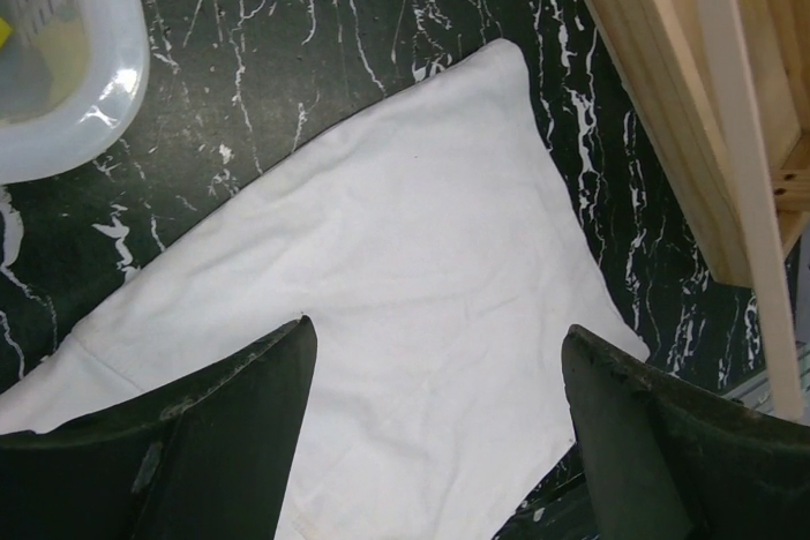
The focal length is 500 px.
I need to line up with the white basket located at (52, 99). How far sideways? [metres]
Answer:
Left: 0.105 metres
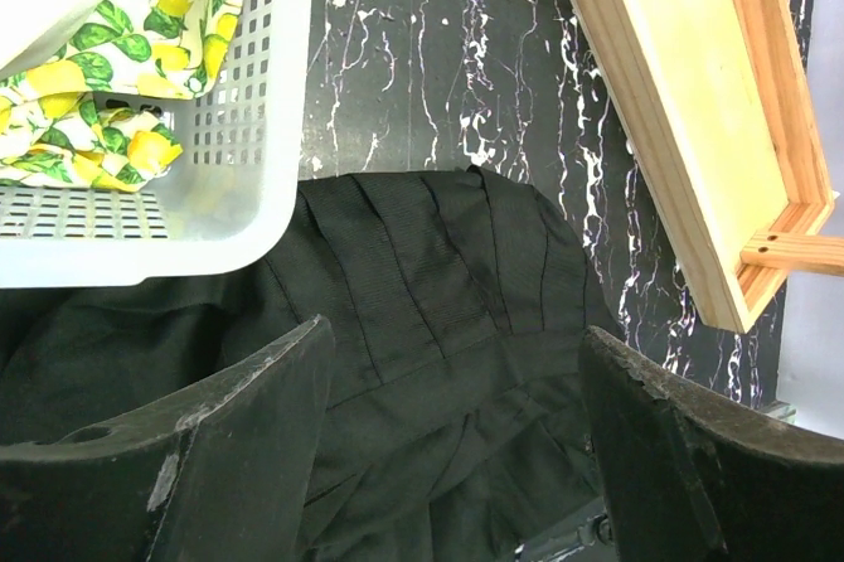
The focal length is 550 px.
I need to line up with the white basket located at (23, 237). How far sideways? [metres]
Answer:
Left: 0.164 metres
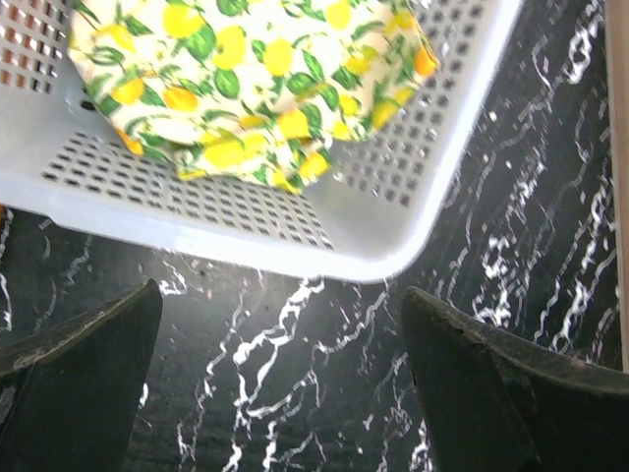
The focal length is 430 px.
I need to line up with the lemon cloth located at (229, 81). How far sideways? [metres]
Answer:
Left: 0.035 metres
